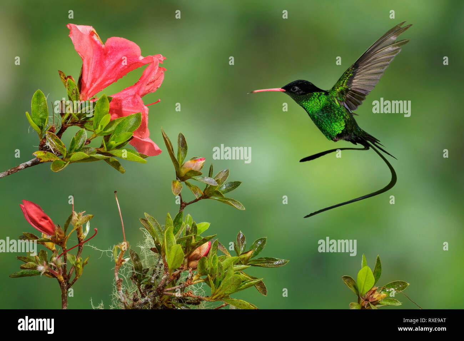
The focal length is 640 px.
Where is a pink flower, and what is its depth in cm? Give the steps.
Location: (114, 70)
Endpoints: (84, 25), (161, 151)
Size in pixels = sqrt((161 - 84)^2 + (151 - 25)^2) = 148 px
Actual size: about 7.8 cm
Distance from the camera = focal length * actual size / size in pixels = 640 * 7.8 / 148 = 33.7 cm
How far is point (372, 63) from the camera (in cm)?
46.8
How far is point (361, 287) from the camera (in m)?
0.350
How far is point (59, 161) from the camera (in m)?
0.311
